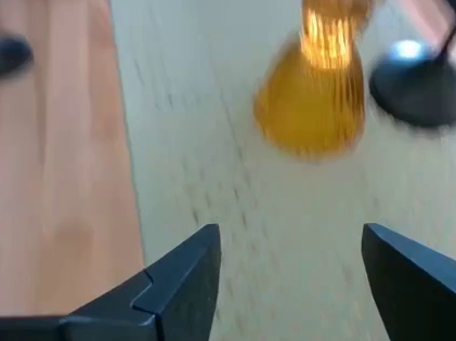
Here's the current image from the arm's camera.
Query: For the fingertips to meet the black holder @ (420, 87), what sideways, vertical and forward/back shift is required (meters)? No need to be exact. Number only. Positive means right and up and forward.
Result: 0.08, 0.04, 0.13
